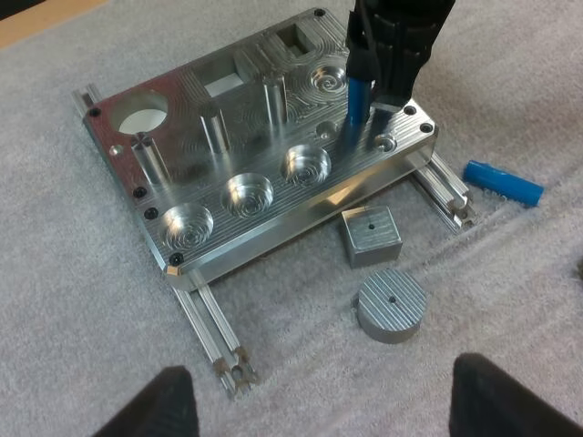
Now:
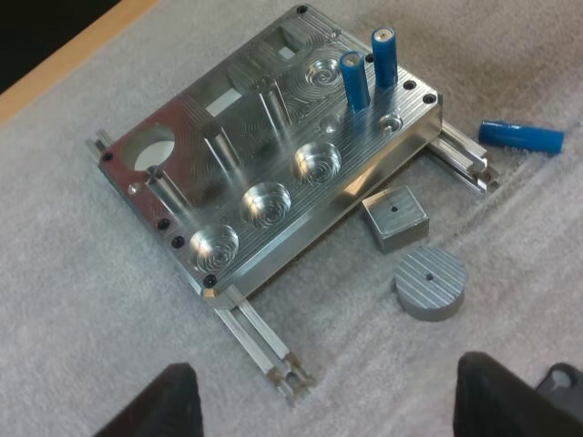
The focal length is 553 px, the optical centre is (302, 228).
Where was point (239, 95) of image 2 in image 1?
[240, 81]
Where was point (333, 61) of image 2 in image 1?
[341, 70]
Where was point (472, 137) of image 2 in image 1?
[457, 173]
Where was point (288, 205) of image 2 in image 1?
[269, 200]
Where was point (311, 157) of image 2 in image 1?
[302, 158]
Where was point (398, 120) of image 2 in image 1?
[392, 142]
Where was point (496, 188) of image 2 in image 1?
[470, 228]
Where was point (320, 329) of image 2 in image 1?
[274, 328]
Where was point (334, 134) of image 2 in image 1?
[328, 141]
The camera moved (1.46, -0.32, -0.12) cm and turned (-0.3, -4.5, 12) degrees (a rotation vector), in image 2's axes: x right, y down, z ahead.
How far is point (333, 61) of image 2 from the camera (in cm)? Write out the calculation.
In image 1: (341, 70)
Lens distortion: small
With the camera's turn undone = (341, 70) rotated by (0.3, 4.5, -12) degrees = (350, 57)
Shift in x = 350 - 333 = 17 px
Pixels from centre = 350 - 302 = 48 px
Depth = (focal length × move right - pixels from centre × move ahead) / shift = (553 × 1.46 - 48 × (-0.12)) / 17 = (807.38 - (-5.76)) / 17 = 813.14 / 17 = 47.8 cm
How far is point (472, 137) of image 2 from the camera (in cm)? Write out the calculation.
In image 1: (457, 173)
Lens distortion: small
With the camera's turn undone = (457, 173) rotated by (0.3, 4.5, -12) degrees = (489, 132)
Shift in x = 489 - 472 = 17 px
Pixels from centre = 489 - 302 = 187 px
Depth = (focal length × move right - pixels from centre × move ahead) / shift = (553 × 1.46 - 187 × (-0.12)) / 17 = (807.38 - (-22.44)) / 17 = 829.82 / 17 = 48.8 cm
